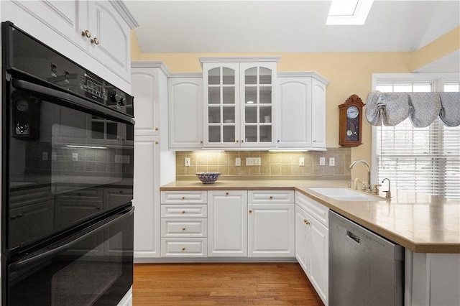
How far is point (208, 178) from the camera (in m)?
2.779
